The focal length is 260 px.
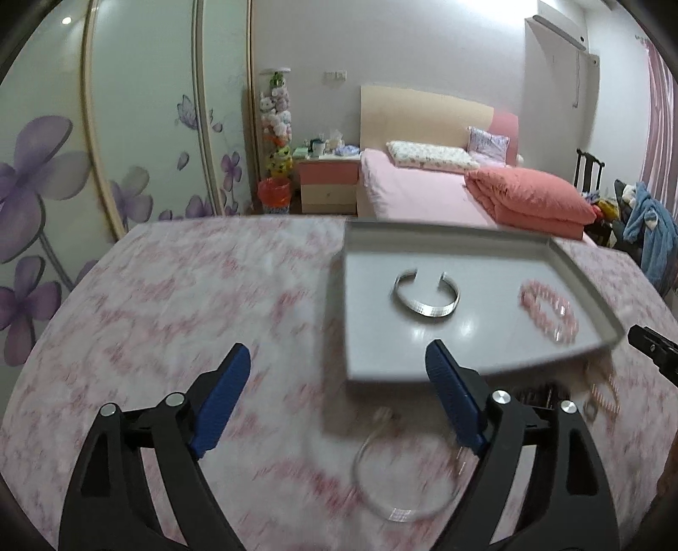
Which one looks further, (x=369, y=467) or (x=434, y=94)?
(x=434, y=94)

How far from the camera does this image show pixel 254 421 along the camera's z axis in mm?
154

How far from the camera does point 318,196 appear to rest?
6.410ft

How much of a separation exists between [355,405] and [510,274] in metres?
0.257

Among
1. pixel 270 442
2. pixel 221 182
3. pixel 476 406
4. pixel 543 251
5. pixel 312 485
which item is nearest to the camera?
pixel 476 406

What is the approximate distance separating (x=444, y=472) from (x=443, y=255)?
25.1 cm

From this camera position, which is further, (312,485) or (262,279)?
(262,279)

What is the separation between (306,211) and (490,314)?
75.70 inches

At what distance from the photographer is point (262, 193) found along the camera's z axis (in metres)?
1.846

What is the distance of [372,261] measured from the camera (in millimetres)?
299

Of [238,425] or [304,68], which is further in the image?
[304,68]

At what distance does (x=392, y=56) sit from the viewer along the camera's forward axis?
59.46 inches

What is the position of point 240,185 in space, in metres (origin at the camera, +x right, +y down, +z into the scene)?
(-0.726, -0.674, 1.776)

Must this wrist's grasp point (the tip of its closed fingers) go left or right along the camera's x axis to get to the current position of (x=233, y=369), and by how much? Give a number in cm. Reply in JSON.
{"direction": "left", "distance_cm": 4.0}

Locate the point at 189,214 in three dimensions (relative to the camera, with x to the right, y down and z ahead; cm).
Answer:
(-76.5, -31.5, 116.5)

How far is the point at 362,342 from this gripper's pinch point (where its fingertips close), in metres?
0.085

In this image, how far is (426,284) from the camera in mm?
268

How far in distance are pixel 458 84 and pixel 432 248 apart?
7.321 feet

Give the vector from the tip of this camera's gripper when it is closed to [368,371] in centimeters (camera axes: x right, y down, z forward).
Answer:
(2.3, 3.8, 5.8)

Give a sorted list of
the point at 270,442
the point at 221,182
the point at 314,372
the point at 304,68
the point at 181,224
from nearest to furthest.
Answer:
the point at 270,442
the point at 314,372
the point at 181,224
the point at 221,182
the point at 304,68

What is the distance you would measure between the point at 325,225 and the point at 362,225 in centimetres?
7.5

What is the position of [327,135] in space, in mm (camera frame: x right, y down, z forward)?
(-91, -1157, 1952)

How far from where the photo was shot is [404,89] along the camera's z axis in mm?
1654

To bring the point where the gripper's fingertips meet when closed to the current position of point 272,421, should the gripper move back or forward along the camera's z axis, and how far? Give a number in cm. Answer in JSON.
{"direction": "forward", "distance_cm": 2.5}

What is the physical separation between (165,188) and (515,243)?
4.073ft

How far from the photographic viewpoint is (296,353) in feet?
0.660

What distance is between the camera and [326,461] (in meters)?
0.134
